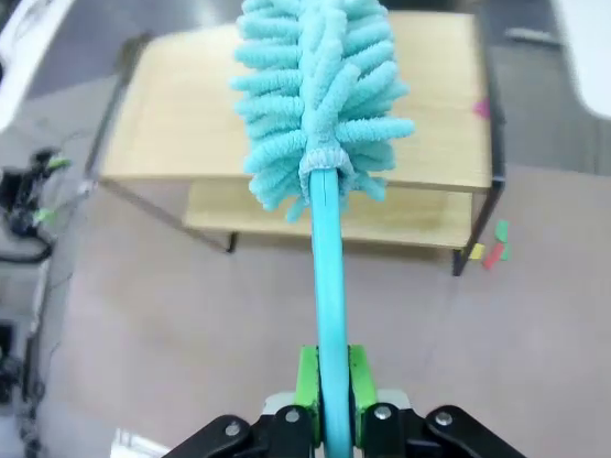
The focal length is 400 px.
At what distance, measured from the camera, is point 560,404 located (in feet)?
1.620

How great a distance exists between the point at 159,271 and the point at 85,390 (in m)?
0.322

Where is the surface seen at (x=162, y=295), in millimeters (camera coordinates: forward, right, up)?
(727, -277, -126)

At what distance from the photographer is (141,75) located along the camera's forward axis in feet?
1.430

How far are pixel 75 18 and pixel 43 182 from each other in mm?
3017

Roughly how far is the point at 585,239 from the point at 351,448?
639 mm

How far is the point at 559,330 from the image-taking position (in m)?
0.530

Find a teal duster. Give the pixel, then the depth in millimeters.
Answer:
[314,101], 130 millimeters

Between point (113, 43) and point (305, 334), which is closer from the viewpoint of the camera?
point (305, 334)

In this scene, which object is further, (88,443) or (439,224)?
(88,443)

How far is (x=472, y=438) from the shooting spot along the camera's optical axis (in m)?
0.087

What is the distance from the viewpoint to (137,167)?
15.27 inches

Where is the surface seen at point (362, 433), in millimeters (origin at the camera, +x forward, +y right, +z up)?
(98, 16, -56)

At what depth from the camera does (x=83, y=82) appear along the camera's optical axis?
7.572 feet

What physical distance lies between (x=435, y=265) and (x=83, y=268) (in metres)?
0.737

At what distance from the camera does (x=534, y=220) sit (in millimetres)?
591

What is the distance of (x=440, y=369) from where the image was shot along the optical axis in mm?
565
